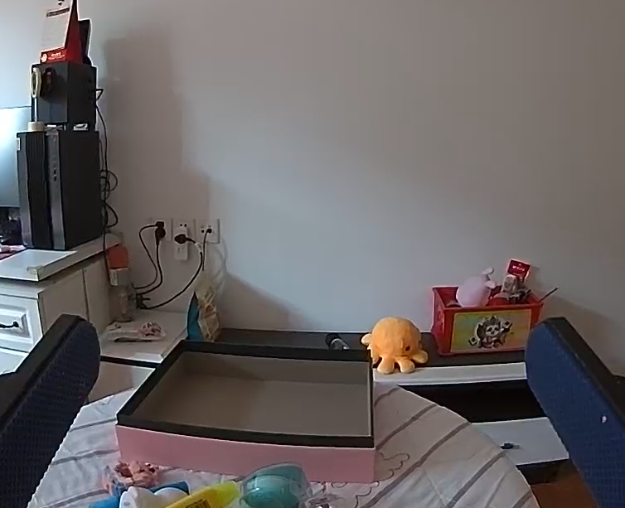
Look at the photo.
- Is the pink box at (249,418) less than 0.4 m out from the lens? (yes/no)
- no
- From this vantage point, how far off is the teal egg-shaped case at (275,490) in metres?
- Looks like 0.45 m.
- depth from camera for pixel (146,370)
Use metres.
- Around 1.42 m.
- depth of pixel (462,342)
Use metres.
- It's roughly 1.54 m from the lens.
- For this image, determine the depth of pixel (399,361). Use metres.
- Somewhere near 1.46 m.
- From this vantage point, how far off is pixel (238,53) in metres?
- Depth: 1.62 m.
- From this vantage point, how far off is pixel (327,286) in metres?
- Estimated at 1.75 m.
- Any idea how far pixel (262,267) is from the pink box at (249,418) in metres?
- I get 1.13 m.
